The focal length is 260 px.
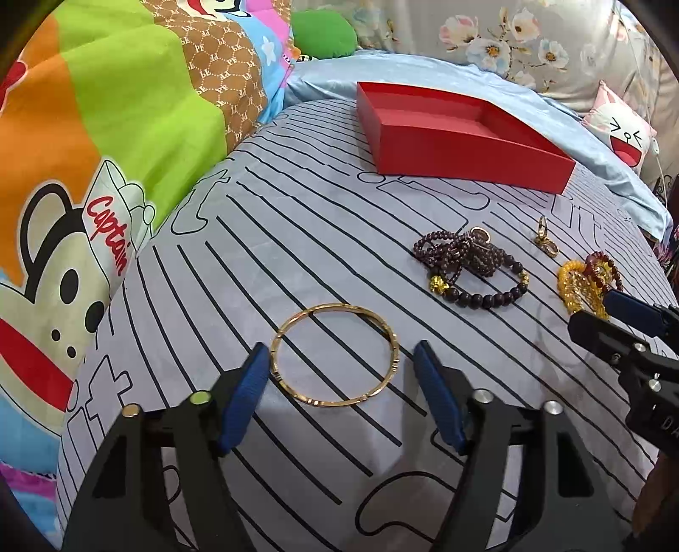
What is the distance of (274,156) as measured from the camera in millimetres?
246

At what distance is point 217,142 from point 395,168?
0.200m

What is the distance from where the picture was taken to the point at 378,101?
1.162 ft

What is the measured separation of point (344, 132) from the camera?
292mm

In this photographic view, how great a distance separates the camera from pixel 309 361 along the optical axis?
0.395 feet

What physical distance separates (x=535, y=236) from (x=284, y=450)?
0.238m

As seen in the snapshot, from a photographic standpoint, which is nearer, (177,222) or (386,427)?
(386,427)

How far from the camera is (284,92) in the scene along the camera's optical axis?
411 millimetres

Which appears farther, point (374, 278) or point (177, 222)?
point (177, 222)

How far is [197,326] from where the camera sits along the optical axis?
12.9 centimetres

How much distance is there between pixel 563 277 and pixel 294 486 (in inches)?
8.56

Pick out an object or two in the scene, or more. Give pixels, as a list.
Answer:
- plain gold bangle (335,354)

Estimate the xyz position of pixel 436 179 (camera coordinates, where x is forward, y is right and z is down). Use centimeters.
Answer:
(22.2, 9.1, -9.1)

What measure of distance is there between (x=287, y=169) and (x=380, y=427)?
0.222 meters

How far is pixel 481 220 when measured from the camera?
0.187 metres

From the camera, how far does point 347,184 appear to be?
0.209 meters

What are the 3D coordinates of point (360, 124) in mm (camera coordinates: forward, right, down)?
(312, 28, -206)

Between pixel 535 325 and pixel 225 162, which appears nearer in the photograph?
pixel 535 325
